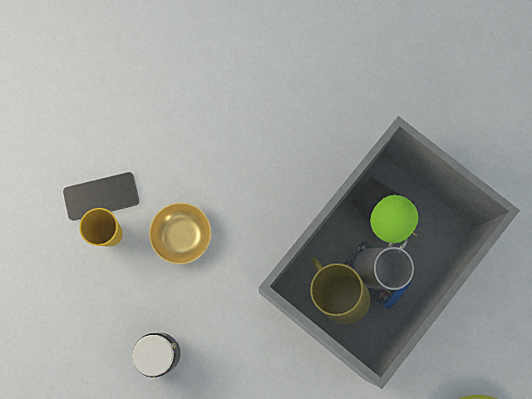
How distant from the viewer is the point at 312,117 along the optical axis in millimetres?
1571

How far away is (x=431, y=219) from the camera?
153.6 cm

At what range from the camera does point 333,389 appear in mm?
1485

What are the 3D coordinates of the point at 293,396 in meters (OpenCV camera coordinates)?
(0.053, 0.373, 1.483)

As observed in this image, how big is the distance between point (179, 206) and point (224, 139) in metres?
0.166

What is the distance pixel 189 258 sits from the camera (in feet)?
4.927

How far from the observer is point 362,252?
4.659ft

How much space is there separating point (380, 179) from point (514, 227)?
0.917ft

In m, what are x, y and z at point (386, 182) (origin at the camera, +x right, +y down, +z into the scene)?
(0.238, -0.034, 1.547)

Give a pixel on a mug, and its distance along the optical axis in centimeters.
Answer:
(387, 267), 143.5 centimeters

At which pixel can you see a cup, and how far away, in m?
[100,228], 1.529 m

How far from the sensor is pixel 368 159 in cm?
133.3

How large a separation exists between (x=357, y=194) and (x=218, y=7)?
1.606ft

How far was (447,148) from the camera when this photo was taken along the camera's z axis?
1.562 m

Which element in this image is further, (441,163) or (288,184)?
(288,184)

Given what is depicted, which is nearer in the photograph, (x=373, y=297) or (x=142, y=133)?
(x=373, y=297)

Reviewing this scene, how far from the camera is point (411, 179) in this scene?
1.548m

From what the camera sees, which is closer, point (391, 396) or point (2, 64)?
point (391, 396)

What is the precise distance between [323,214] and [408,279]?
0.187 metres
